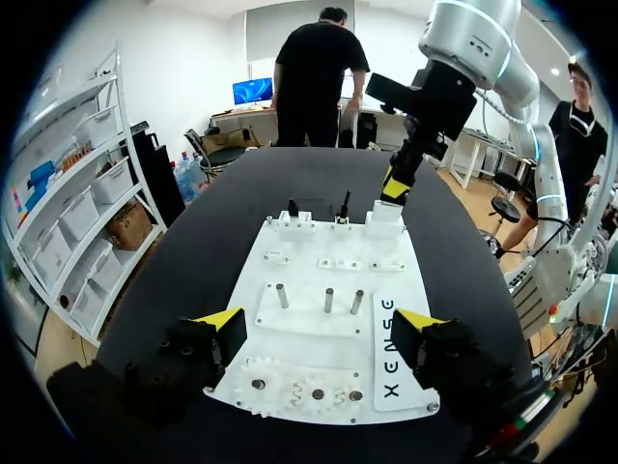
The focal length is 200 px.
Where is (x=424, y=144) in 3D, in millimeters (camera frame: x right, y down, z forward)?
(116, -101, 185)

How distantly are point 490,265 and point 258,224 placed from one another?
44.3 cm

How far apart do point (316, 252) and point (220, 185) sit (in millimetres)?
372

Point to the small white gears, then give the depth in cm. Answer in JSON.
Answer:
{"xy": [298, 391], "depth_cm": 14.9}

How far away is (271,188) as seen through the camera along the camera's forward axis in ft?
1.555

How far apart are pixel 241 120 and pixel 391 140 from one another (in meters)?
2.168

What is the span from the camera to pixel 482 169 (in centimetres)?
230.6

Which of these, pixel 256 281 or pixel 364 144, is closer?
pixel 256 281

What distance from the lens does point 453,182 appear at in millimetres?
2205

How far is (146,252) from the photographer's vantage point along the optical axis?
1.165m

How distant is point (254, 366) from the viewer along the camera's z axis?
165 millimetres

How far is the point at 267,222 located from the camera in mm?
358

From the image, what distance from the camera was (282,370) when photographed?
0.542ft

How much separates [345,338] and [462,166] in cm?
309.5

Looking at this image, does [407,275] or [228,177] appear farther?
[228,177]

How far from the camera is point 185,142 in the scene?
182.0cm

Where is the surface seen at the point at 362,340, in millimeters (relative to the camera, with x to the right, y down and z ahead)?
(48, 114, 198)

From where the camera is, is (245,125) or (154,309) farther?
(245,125)
